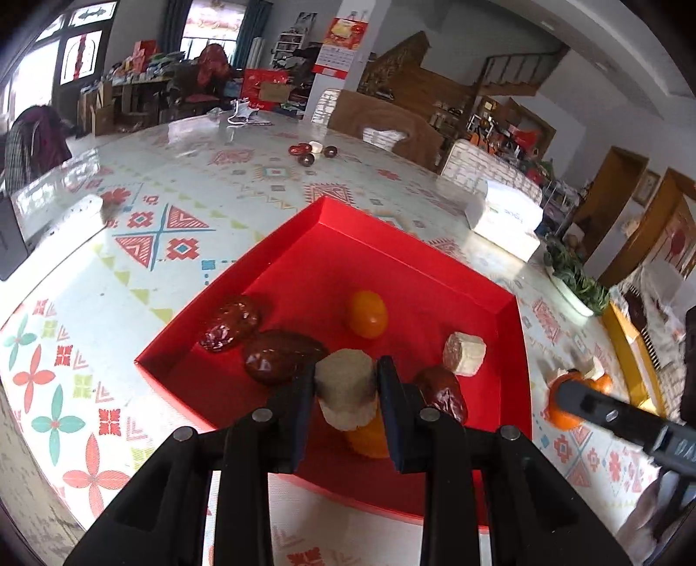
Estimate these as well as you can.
<question>Does the small orange fruit seen at column 368, row 319 measure less than 6 centimetres in width?
A. Yes
B. No</question>
<answer>A. Yes</answer>
<question>Please state how far the small orange fruit seen at column 368, row 319 has to travel left/right, up/down and forward/back, in directions relative to the camera, to get to the red tray seen at column 329, row 252.
A. right 3 centimetres; up 6 centimetres; forward 8 centimetres
B. right 3 centimetres; down 6 centimetres; forward 8 centimetres
C. left 3 centimetres; down 6 centimetres; forward 8 centimetres
D. left 3 centimetres; up 6 centimetres; forward 8 centimetres</question>
<answer>D. left 3 centimetres; up 6 centimetres; forward 8 centimetres</answer>
